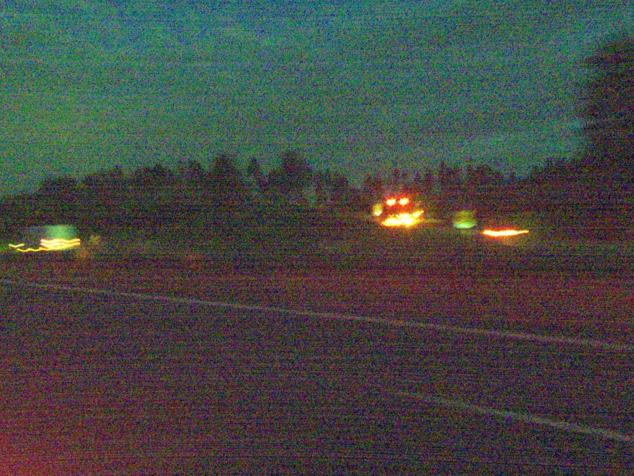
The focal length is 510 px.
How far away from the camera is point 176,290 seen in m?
13.7

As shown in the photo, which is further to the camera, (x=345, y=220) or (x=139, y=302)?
(x=345, y=220)

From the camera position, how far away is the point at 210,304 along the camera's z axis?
36.0 feet

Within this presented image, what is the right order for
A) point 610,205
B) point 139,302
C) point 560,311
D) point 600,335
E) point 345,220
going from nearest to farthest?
1. point 600,335
2. point 560,311
3. point 139,302
4. point 345,220
5. point 610,205

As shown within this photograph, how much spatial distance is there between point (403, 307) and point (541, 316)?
7.55 feet

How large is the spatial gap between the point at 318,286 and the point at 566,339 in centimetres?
515

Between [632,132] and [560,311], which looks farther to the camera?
[632,132]

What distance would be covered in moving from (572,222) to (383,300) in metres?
47.1

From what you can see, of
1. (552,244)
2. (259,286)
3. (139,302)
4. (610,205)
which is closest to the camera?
(139,302)

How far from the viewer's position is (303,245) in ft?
124

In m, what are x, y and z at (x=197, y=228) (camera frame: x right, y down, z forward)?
(-12.34, -0.95, 51.11)

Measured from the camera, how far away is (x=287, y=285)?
11.7 metres

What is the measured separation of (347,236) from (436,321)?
26.9 meters

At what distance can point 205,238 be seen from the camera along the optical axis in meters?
45.9

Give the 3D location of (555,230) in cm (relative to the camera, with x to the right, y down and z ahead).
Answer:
(2243, -76, 5254)

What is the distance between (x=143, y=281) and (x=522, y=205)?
2510 inches

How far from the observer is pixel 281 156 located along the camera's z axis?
5131 centimetres

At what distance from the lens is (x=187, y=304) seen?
10966 mm

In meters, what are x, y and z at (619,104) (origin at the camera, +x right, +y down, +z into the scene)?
(24.90, -10.88, 46.69)

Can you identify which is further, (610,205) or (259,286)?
(610,205)

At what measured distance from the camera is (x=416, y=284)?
10.1 metres

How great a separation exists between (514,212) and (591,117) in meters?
23.7

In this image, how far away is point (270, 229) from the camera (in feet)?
143
